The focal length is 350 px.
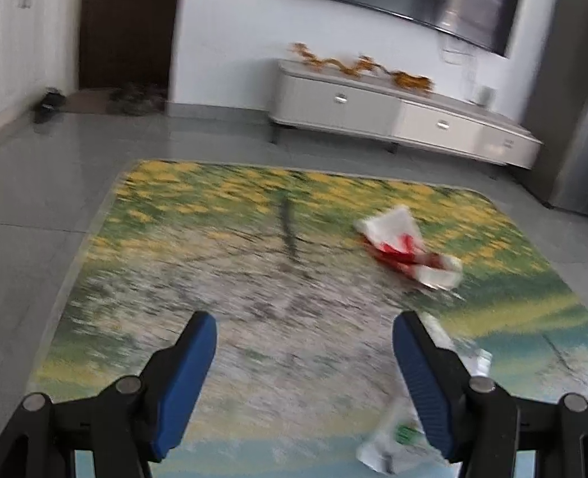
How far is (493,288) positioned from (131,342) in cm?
37.2

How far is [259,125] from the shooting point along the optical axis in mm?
1944

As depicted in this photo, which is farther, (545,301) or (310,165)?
(310,165)

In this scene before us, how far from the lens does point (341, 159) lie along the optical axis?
5.823 feet

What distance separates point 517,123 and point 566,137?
0.454 m

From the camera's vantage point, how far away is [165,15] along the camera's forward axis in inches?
76.84

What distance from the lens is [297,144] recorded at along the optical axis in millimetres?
1816

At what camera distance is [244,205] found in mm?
402

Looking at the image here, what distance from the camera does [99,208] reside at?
1092mm

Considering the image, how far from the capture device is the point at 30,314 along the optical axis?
693 millimetres

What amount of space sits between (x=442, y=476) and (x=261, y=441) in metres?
0.124

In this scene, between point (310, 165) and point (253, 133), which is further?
point (253, 133)

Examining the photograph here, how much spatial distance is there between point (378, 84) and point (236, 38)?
82.9 cm

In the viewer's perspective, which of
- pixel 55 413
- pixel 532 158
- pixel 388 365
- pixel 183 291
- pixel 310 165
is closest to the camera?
pixel 55 413

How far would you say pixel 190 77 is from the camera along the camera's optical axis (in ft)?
5.875

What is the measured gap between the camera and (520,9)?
1.577 meters

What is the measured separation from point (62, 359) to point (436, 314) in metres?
0.324

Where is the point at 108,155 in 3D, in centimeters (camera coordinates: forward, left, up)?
(141.7, 87.2, 38.3)

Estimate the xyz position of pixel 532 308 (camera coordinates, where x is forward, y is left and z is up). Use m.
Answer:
(0.329, -0.278, -0.085)

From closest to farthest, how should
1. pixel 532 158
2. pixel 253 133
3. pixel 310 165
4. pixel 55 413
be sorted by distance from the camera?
pixel 55 413 < pixel 310 165 < pixel 253 133 < pixel 532 158

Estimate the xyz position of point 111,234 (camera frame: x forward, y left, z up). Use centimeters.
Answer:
(31.7, 18.6, 0.3)

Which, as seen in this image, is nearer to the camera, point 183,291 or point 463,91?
point 183,291

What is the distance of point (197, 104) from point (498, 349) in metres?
2.014
